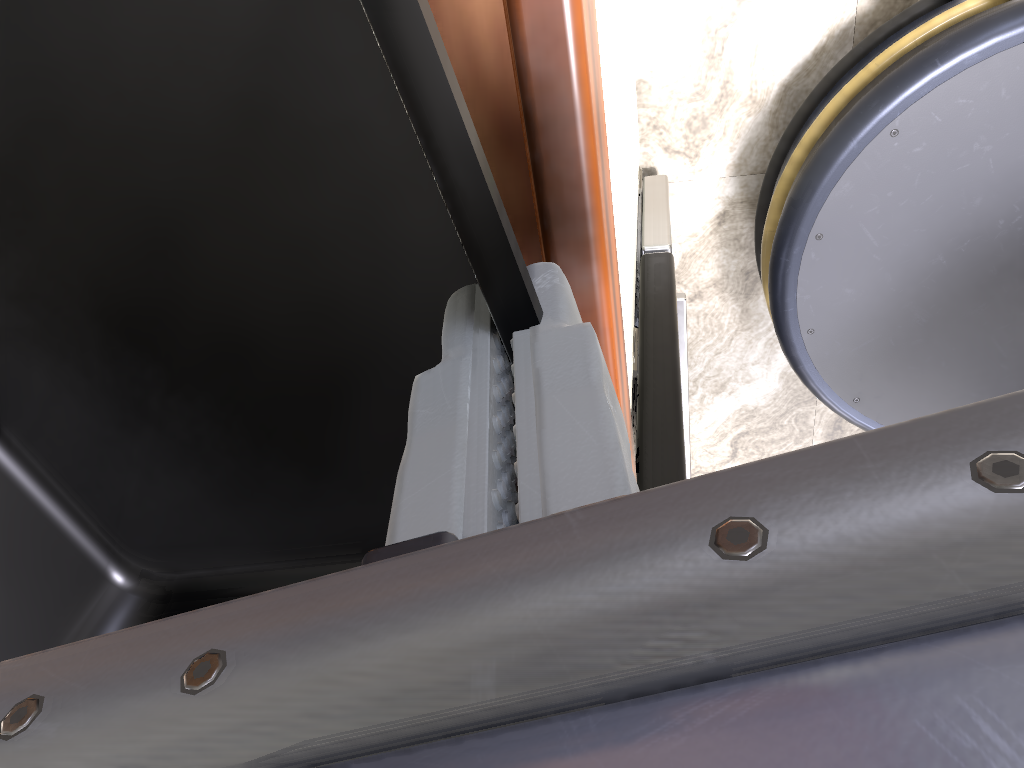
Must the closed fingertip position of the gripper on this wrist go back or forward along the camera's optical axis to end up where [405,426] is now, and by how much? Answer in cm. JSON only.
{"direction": "forward", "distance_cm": 5.9}

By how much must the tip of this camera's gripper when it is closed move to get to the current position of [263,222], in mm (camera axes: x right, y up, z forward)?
(-62, 25, 25)

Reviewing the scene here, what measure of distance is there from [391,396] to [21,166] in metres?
0.108

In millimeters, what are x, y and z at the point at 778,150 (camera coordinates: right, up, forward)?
(345, 302, 950)

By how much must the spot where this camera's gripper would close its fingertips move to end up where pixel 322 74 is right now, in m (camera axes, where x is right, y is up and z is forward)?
(-0.041, 0.051, 0.000)

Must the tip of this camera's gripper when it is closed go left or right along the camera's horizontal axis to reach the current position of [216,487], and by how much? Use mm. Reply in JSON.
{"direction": "left", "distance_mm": 100}

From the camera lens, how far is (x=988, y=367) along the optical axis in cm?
91.8

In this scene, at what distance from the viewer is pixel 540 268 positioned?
0.144m

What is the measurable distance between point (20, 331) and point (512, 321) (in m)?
0.171

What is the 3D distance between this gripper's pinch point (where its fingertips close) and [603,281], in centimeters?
4.2

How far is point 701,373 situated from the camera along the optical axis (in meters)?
1.294

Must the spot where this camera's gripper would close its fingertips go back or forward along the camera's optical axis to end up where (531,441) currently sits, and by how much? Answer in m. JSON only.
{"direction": "back", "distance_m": 0.053}

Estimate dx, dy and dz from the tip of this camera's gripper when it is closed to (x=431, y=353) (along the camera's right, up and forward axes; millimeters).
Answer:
(-22, -6, 41)

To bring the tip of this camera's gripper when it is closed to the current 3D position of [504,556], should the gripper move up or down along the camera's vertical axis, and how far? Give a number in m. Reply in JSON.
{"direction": "down", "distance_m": 0.031}

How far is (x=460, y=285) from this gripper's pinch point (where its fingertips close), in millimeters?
31

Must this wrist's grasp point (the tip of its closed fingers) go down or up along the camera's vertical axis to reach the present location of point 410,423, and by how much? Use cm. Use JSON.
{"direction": "down", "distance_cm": 2.1}

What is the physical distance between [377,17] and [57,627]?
0.260 metres

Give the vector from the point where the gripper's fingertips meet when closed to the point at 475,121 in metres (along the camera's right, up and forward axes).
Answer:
(-0.009, 0.045, 0.012)

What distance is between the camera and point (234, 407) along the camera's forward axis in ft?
0.726

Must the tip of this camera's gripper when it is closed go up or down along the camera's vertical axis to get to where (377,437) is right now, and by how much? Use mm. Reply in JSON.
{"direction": "down", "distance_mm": 31}
